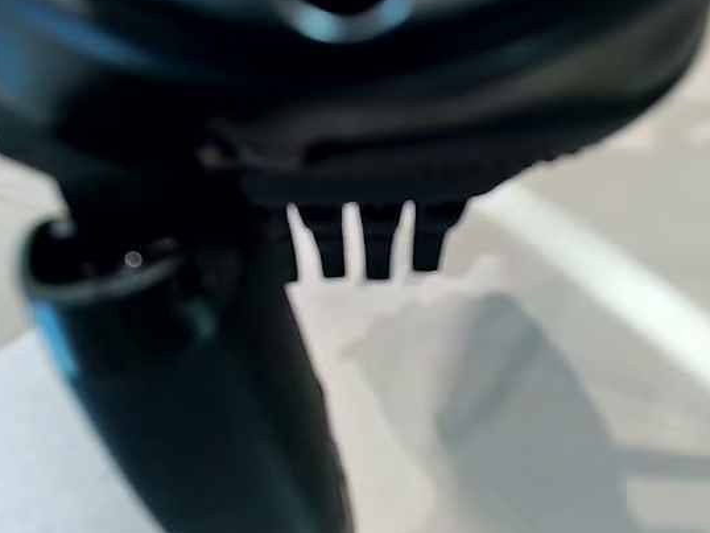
<question>Hey, which is nearer the camera, the spot at [210, 269] or the spot at [589, 498]? Return JSON.</question>
<answer>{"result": "spot at [210, 269]"}</answer>
<question>What's the distance to the spot at [356, 389] from the camera position, in mm? Return JSON.</question>
<answer>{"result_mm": 235}</answer>
<question>Is the spot at [186, 459] nearer the camera than the spot at [473, 232], or is it the reverse? Return JSON.</question>
<answer>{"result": "spot at [186, 459]"}</answer>
<question>Which has the larger depth value, the spot at [243, 484] or the spot at [690, 474]? Return JSON.</question>
<answer>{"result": "spot at [690, 474]"}</answer>
<question>Could you tell me how far apart the spot at [589, 498] and the spot at [473, 232] really are, in mm? Return JSON.</question>
<answer>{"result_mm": 127}</answer>
<question>Please give distance of the spot at [690, 474] from the spot at [210, 269]. I need it in mm. Return JSON.</question>
<answer>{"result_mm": 179}</answer>
<question>Estimate how far the spot at [186, 459] lies from the spot at [243, 484] in the physical scene. I need it in mm. Return JSON.</question>
<answer>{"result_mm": 12}</answer>
